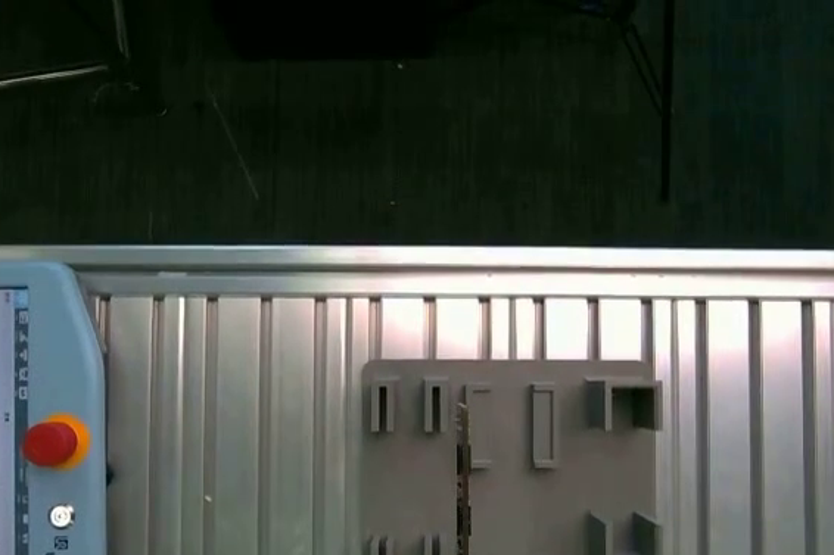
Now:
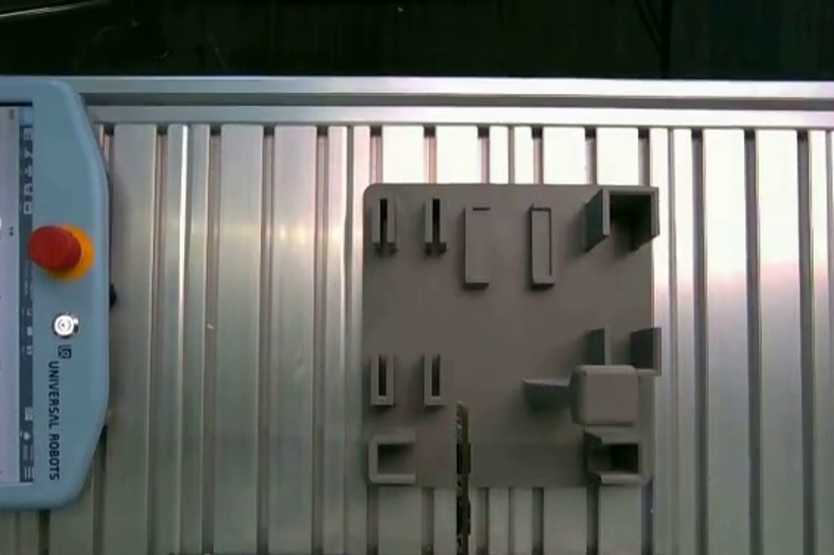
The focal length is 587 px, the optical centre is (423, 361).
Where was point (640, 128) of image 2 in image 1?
[642, 299]
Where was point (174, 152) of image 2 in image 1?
[171, 321]
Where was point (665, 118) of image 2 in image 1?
[668, 288]
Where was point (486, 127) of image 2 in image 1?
[487, 297]
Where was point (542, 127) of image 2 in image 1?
[544, 298]
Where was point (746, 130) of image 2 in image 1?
[750, 300]
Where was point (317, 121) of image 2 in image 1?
[315, 292]
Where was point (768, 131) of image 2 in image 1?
[772, 302]
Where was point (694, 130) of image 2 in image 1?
[698, 300]
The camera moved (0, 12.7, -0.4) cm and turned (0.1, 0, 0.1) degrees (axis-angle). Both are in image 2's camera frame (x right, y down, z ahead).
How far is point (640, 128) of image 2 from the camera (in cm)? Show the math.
Match in image 1: (642, 299)
Lens distortion: small
With the camera's turn undone = (642, 299) rotated by (-0.1, 0, -0.1) degrees = (642, 300)
Shift in y = 300 - 128 = 172 px
Pixels from centre = 300 - 361 = -61 px
Depth = (focal length · move down - pixels from centre · move ahead) / shift = (587 · 12.7 - (-61) · (-0.4)) / 172 = (7454.9 - 24.4) / 172 = 7430.5 / 172 = 43.2 cm
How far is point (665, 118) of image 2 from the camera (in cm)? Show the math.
Match in image 1: (668, 288)
Lens distortion: small
With the camera's turn undone = (668, 288) rotated by (-0.1, 0, -0.1) degrees = (668, 289)
Shift in y = 289 - 118 = 171 px
Pixels from centre = 289 - 361 = -72 px
Depth = (focal length · move down - pixels from centre · move ahead) / shift = (587 · 12.7 - (-72) · (-0.4)) / 171 = (7454.9 - 28.8) / 171 = 7426.1 / 171 = 43.4 cm
